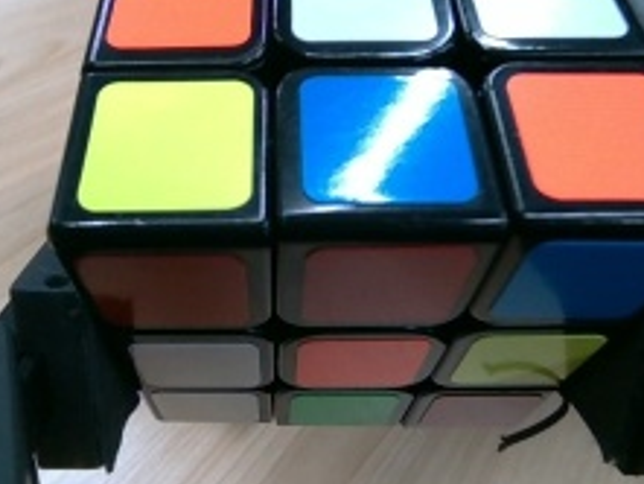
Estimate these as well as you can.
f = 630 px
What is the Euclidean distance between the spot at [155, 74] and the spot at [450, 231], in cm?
3.6 cm.
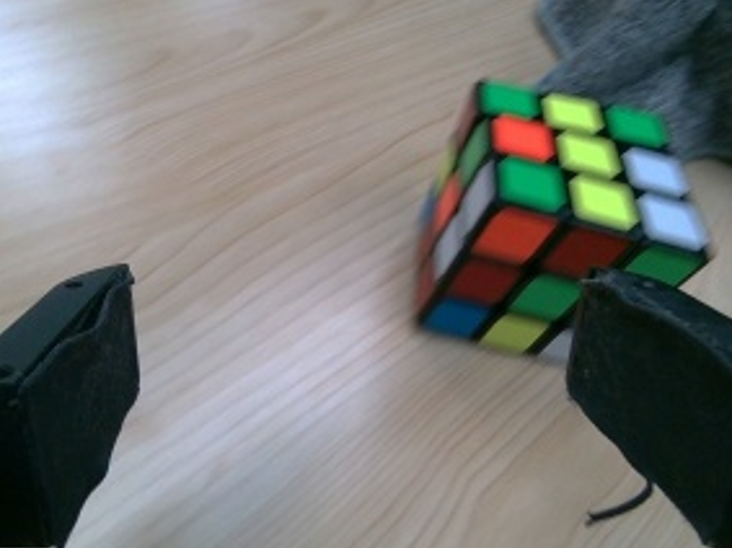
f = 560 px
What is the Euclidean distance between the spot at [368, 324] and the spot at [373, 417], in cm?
3.1 cm.
